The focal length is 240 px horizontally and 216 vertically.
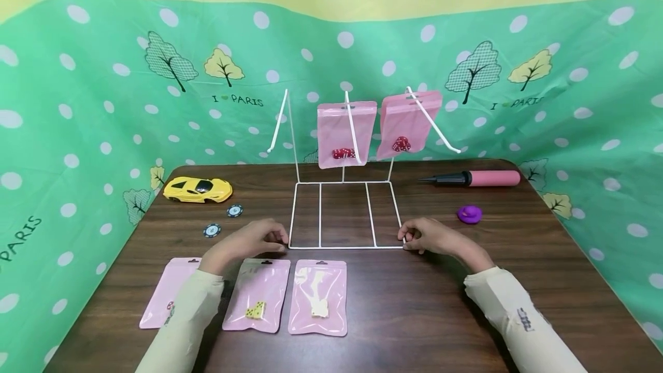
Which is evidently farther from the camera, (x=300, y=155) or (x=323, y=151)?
(x=300, y=155)

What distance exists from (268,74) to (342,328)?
54.4 cm

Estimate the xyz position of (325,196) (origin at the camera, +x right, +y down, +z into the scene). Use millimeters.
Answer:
(8, 26, 633)

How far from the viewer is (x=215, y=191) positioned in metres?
0.633

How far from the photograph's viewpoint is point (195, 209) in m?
0.623

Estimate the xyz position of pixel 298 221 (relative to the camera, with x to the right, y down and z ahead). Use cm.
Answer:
(-5.9, 9.3, 58.3)

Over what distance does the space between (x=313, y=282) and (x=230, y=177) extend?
1.367ft

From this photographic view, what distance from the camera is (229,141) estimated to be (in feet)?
2.158

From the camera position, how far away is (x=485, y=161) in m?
0.703

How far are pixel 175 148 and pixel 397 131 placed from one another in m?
0.601

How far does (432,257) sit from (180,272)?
0.528 meters

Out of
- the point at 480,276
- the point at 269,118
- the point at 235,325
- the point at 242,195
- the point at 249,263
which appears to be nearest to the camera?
the point at 480,276

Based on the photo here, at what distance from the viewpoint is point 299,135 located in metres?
0.611

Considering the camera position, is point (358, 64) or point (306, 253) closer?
point (358, 64)

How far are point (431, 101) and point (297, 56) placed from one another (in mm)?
264

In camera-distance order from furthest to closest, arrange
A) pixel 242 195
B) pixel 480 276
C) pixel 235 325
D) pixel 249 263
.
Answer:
pixel 242 195 → pixel 249 263 → pixel 235 325 → pixel 480 276

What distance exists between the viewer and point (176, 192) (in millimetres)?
626

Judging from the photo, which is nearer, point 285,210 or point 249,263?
point 249,263

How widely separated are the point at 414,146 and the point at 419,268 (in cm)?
27.7

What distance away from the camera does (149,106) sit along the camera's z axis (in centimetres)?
56.5

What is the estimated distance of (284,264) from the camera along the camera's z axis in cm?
50.8

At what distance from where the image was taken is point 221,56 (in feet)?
1.494

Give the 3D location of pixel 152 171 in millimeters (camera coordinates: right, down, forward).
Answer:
(-455, -45, 646)
